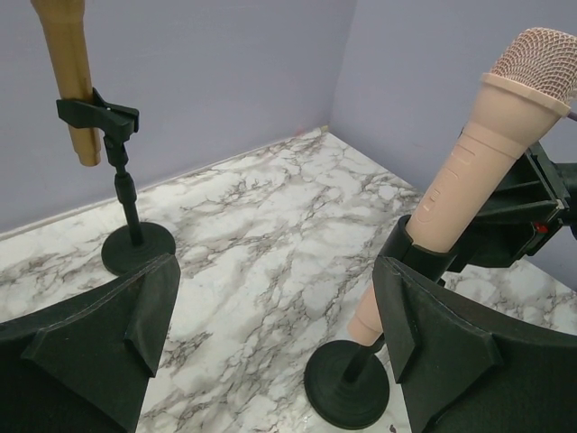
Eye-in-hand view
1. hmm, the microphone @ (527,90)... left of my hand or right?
right
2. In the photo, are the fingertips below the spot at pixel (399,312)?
no
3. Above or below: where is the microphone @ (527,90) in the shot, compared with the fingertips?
above
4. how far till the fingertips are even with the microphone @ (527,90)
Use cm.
8.3cm
